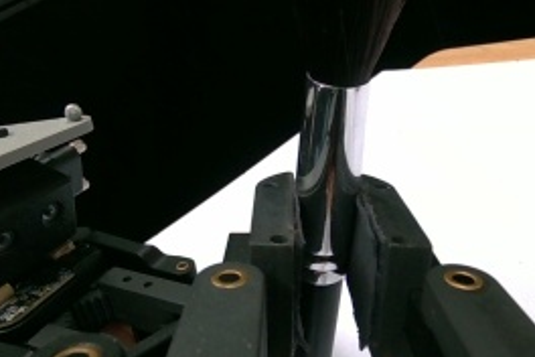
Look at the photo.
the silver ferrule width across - 1.3 cm
